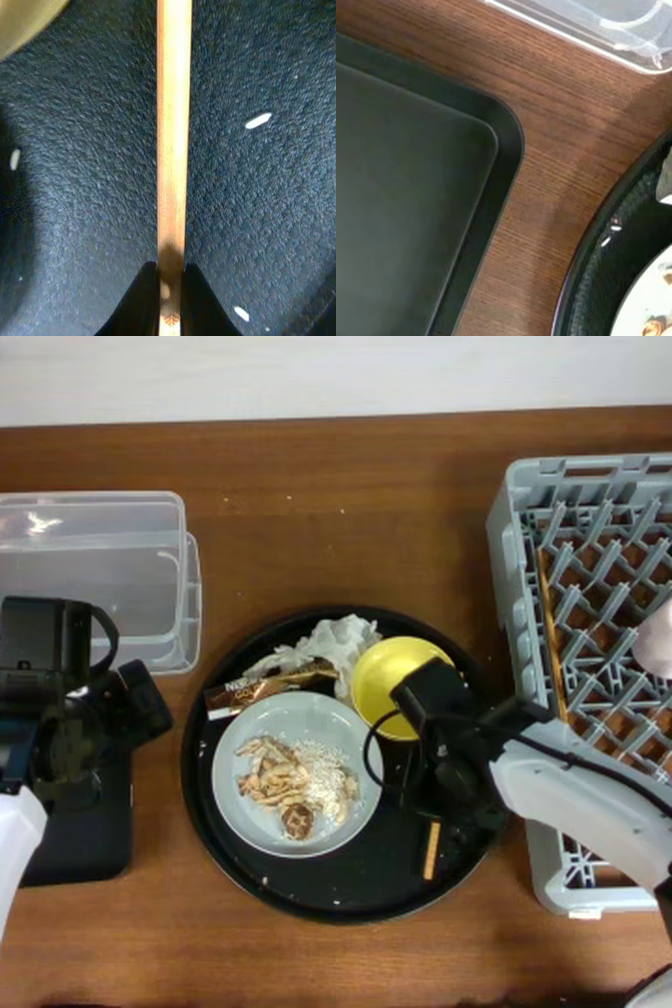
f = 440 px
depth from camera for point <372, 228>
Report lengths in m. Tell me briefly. Looks like 0.248m.
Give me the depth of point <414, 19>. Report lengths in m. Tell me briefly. Estimated at 0.250m.
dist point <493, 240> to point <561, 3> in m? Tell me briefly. ~0.143m
